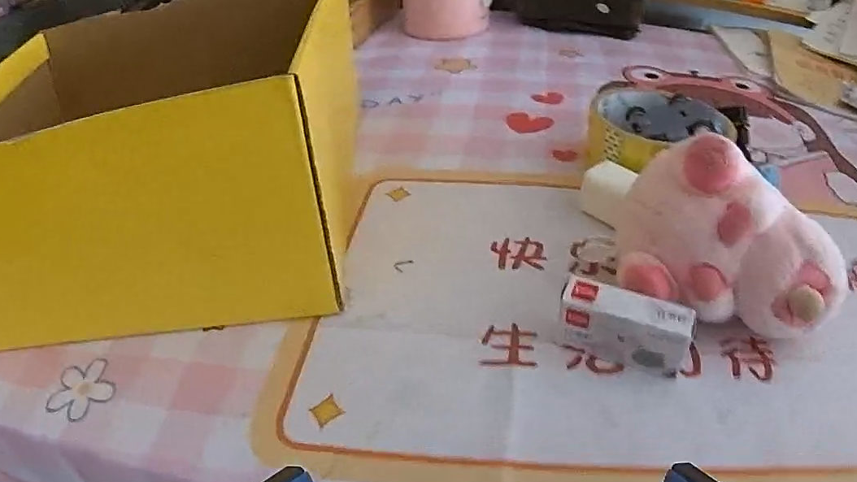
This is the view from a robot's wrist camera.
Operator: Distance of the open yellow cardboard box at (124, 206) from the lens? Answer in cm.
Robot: Around 20.5 cm.
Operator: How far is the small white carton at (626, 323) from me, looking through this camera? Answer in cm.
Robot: That's 23.2 cm.
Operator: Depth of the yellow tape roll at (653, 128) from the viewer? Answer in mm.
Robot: It's 325 mm away.
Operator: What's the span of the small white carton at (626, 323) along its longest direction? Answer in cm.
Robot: 5.4 cm, roughly.
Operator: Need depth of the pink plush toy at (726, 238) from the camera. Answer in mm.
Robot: Estimated at 224 mm.
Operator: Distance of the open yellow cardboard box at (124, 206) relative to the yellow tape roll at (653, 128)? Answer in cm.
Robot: My estimate is 27.3 cm.
